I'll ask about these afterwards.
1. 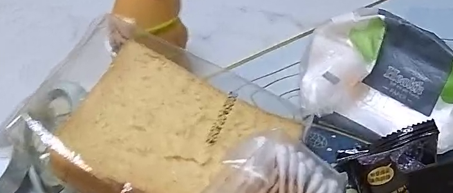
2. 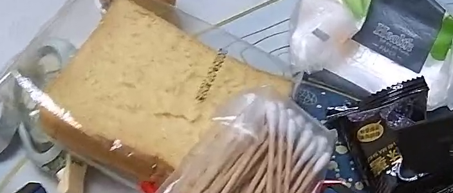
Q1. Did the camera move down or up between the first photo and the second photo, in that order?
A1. down

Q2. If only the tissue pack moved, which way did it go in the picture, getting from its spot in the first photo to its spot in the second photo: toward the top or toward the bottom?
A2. toward the top

